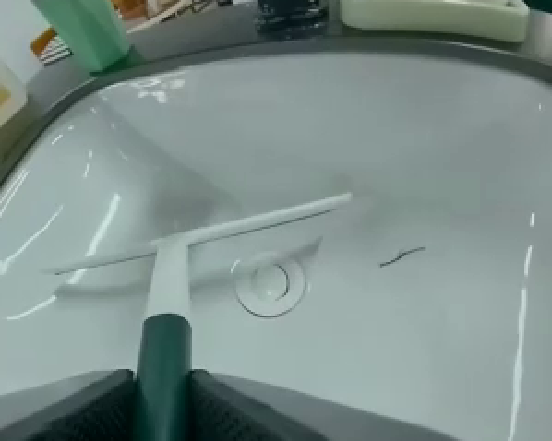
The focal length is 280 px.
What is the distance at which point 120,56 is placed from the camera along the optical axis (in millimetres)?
221

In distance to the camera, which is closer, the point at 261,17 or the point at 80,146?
the point at 261,17

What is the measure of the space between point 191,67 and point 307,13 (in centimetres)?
9.3

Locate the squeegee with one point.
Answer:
(178, 244)

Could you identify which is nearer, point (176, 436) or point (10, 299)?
point (176, 436)

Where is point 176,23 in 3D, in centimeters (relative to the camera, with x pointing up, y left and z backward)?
(20.2, 8.4, -24.0)

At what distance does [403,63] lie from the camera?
164 millimetres

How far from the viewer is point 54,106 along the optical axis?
8.29 inches

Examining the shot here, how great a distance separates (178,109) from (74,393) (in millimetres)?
225

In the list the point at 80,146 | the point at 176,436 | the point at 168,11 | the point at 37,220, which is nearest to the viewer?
the point at 176,436

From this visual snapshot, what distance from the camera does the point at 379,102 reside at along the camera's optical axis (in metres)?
0.189

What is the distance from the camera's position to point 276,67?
0.186 metres

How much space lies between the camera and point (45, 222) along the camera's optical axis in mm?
203

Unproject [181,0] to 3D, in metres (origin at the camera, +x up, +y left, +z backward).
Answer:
(1.403, 0.470, -1.465)

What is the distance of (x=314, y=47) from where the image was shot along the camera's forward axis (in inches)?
6.83

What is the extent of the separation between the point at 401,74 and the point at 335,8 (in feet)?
0.238

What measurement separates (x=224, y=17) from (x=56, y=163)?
0.211 metres

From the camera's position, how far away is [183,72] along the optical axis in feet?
0.658
